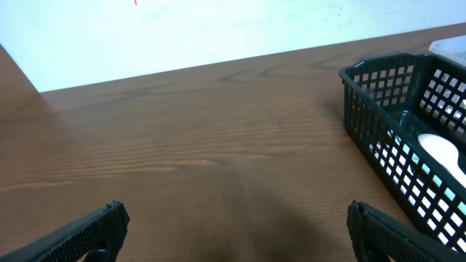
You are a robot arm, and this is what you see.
Operator: Report the distance the white spoon lies ahead of the fingertips along the gripper's heading.
Robot: 0.175m.
Operator: How far must the jaws travel forward to reach the level of the container at x=405, y=87?
Robot: 0.250m.
Operator: From the wrist camera, does the white spoon show up left or right of the gripper?
Robot: Right.
Operator: For the container at x=405, y=87, what's the left/right correction for the gripper?
Robot: 0.237m right.
